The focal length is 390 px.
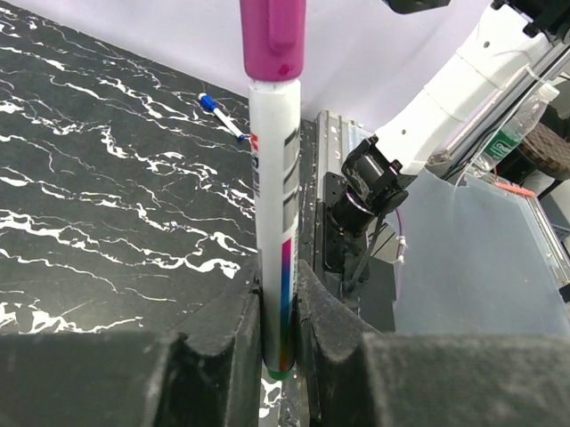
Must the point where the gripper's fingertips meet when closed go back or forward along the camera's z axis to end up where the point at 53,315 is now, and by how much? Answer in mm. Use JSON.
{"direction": "forward", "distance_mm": 206}

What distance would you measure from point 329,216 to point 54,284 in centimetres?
36.3

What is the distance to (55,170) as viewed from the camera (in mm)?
456

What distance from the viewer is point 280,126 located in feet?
0.261

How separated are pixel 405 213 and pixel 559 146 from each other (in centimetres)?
125.2

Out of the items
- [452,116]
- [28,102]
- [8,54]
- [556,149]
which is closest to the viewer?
[452,116]

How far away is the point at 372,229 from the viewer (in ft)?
1.996

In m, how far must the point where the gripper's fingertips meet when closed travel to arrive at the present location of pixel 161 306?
0.293

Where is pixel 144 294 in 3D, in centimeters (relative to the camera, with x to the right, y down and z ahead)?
(-14.8, 8.5, 40.3)

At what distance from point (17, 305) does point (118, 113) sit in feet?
1.022

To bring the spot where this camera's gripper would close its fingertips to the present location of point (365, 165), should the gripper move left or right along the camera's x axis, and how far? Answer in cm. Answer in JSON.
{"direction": "right", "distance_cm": 10.5}

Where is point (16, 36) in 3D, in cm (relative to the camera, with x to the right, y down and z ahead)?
(-40.7, -26.9, 57.7)

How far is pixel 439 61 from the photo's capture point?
710 millimetres

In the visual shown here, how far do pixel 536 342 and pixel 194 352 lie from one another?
33 millimetres

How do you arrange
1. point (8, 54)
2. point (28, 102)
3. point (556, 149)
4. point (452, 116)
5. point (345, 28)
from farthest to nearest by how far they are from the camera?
point (556, 149) → point (345, 28) → point (8, 54) → point (28, 102) → point (452, 116)

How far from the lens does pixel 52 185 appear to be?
0.441 metres

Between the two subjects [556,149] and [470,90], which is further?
[556,149]

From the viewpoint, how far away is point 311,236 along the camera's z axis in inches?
21.86

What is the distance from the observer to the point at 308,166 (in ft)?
2.182

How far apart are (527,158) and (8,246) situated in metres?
1.605

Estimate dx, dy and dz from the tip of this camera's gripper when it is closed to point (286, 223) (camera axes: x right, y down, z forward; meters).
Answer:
(0.003, -0.017, -0.056)

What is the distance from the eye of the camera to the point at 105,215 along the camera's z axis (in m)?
0.444

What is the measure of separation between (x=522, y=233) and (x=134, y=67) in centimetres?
82.2

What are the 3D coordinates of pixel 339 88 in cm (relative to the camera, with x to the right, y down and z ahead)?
(10.7, -24.5, 75.5)

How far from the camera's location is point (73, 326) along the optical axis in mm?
356

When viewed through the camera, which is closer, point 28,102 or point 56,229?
point 56,229
